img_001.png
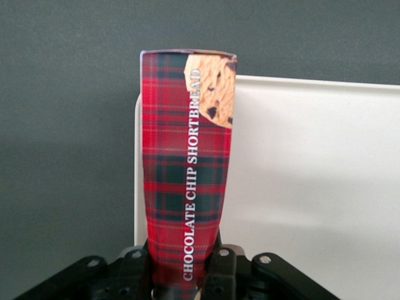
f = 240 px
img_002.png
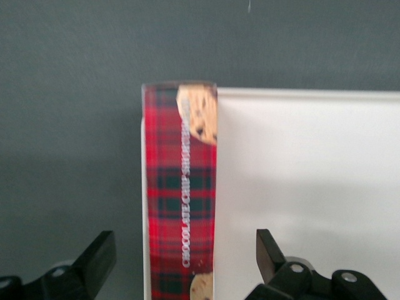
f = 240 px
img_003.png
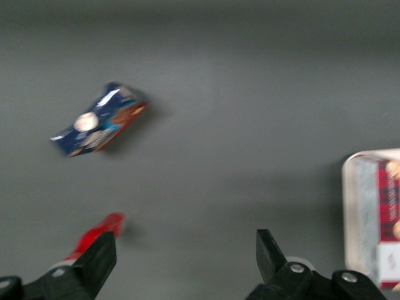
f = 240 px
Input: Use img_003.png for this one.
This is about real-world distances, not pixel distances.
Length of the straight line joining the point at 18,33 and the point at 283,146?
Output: about 24.2 inches
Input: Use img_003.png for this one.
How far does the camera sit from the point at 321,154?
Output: about 19.9 inches
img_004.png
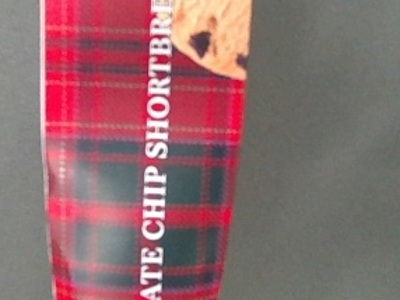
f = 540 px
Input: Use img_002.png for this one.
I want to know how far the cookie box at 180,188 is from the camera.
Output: about 5.5 inches
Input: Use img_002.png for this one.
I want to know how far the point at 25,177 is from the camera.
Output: about 8.5 inches
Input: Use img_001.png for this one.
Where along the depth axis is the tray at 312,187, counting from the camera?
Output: about 8.5 inches
